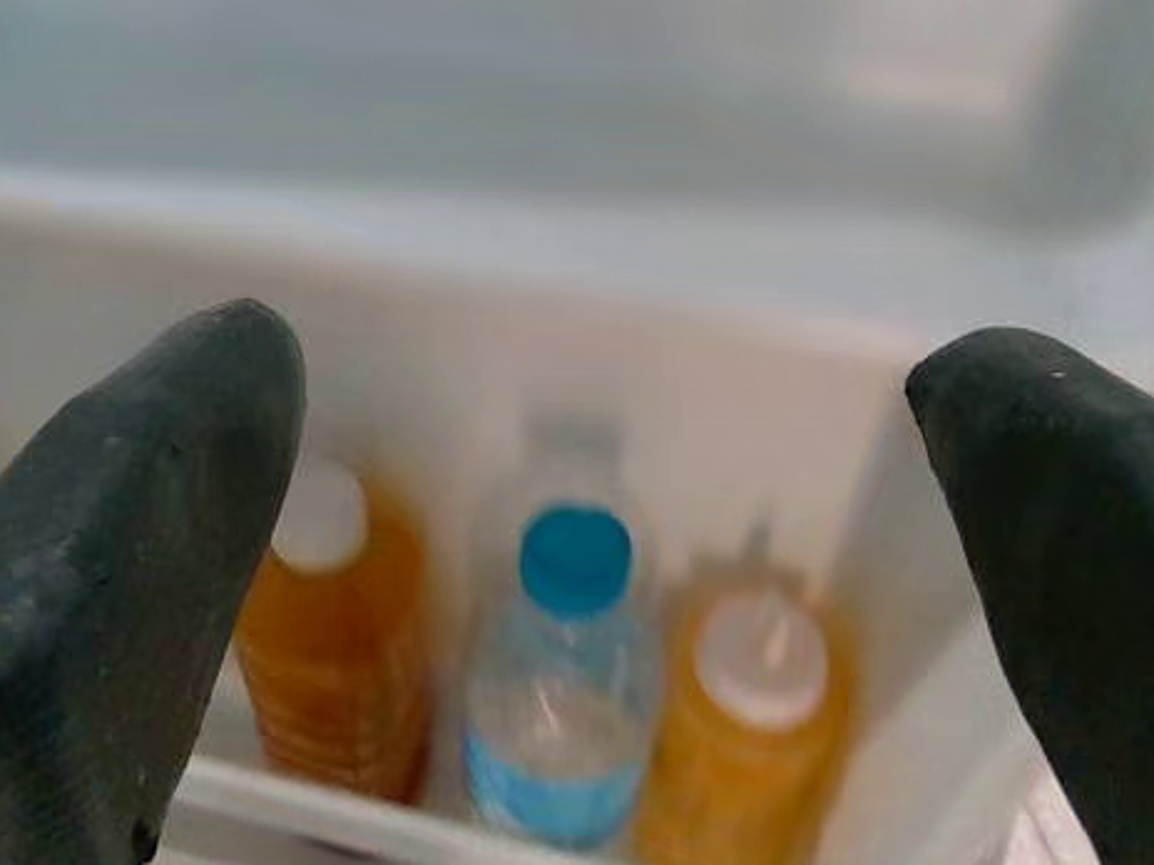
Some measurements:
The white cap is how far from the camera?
About 11 in
